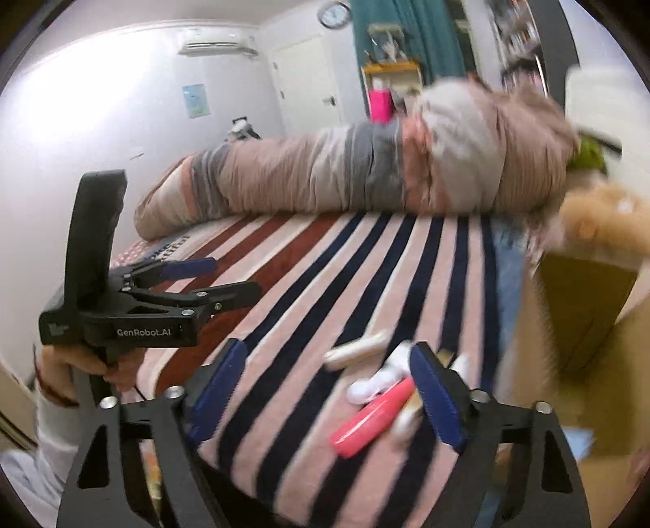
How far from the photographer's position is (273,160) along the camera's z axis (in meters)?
0.637

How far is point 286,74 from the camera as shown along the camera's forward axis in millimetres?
2542

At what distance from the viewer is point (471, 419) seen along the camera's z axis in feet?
0.212

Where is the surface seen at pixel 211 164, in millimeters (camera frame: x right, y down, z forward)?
(-370, -368, 700)

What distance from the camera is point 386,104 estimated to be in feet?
6.753

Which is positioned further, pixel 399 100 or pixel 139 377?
pixel 399 100

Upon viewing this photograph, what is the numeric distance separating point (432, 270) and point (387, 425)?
29.5 cm

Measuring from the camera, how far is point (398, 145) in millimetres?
521

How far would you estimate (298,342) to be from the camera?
351 mm

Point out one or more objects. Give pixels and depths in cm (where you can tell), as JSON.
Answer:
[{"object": "pink tube", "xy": [372, 420], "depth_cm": 21.8}, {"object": "open cardboard box", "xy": [585, 321]}, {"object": "long white bar", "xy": [356, 351], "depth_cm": 29.0}]

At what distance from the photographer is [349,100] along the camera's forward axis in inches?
98.64

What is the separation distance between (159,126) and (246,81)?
53.18 inches

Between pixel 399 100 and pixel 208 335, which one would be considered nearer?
pixel 208 335

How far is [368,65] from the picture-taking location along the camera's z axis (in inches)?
77.48

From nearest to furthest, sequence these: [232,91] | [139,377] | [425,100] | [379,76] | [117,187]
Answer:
1. [117,187]
2. [139,377]
3. [425,100]
4. [379,76]
5. [232,91]

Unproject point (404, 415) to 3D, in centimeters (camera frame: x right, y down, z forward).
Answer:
(7.5, 13.0, 20.0)

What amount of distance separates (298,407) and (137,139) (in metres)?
2.538

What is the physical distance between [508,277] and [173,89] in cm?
296.0
